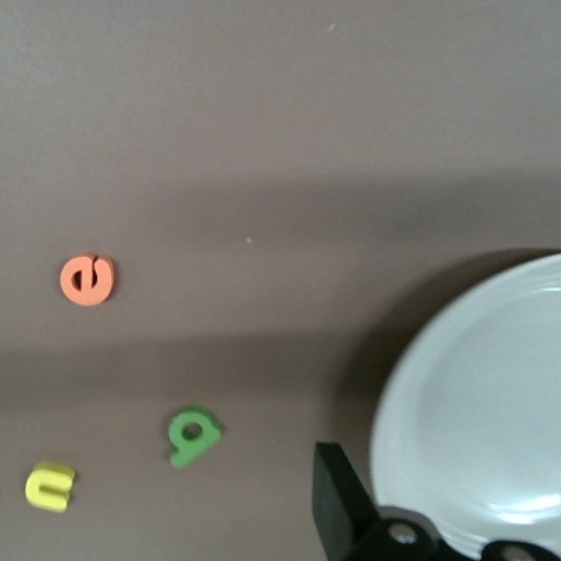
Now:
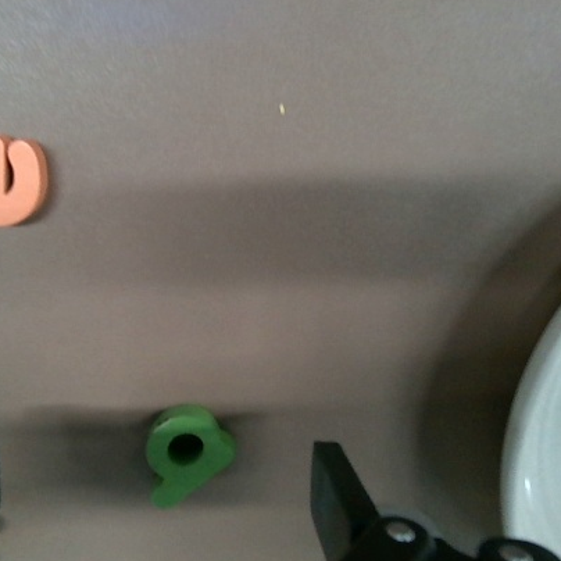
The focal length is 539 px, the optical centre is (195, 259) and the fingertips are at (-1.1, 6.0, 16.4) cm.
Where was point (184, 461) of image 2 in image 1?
[191, 439]
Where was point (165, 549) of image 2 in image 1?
[178, 491]
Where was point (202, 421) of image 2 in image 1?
[202, 415]
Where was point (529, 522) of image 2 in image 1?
[387, 473]
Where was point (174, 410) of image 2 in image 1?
[185, 407]
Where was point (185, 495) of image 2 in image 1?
[191, 458]
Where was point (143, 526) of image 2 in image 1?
[164, 477]
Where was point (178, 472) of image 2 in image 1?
[187, 445]
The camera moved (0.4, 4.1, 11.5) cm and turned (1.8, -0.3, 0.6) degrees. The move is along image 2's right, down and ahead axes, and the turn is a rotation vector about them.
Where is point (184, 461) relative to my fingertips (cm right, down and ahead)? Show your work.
In image 1: (191, 439)
Lens distortion: small
Without the rotation = (191, 439) rotated by (-1.8, 0.3, -0.6) degrees = (196, 458)
Shift in x = 196 - 184 = 12 px
Pixels from centre = 196 - 195 = 1 px
Depth = (focal length * move right - pixels from centre * move ahead) / shift = (539 * 0.4 - 1 * 11.5) / 12 = (215.6 - 11.5) / 12 = 204.1 / 12 = 17.0 cm
Right of the camera = (x - centre x) * depth / focal length = (184 - 195) * 17.0 / 539 = -0.3 cm
Down from the camera = (y - centre y) * depth / focal length = (461 - 259) * 17.0 / 539 = 6.4 cm
Offset = (right, down, depth) - fingertips = (-0.3, 6.4, 17.0) - (-1.1, 6.0, 16.4) = (0.8, 0.4, 0.6) cm
Between the fingers? maybe
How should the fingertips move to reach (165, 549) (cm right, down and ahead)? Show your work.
In image 1: (178, 491)
Lens distortion: small
Without the rotation = (178, 491) rotated by (-1.8, 0.3, -0.6) degrees = (183, 511)
Shift in y = 511 - 549 = -38 px
Pixels from centre = 511 - 259 = 252 px
Depth = (focal length * move down - pixels from centre * move ahead) / shift = (539 * 4.1 - 252 * 11.5) / (-38) = (2209.9 - 2898) / (-38) = -688.1 / (-38) = 18.1 cm
Right of the camera = (x - centre x) * depth / focal length = (165 - 195) * 18.1 / 539 = -1.0 cm
Down from the camera = (y - centre y) * depth / focal length = (549 - 259) * 18.1 / 539 = 9.7 cm
Offset = (right, down, depth) - fingertips = (-1.0, 9.7, 18.1) - (-1.1, 6.0, 16.4) = (0.1, 3.7, 1.7) cm
Between the fingers? no
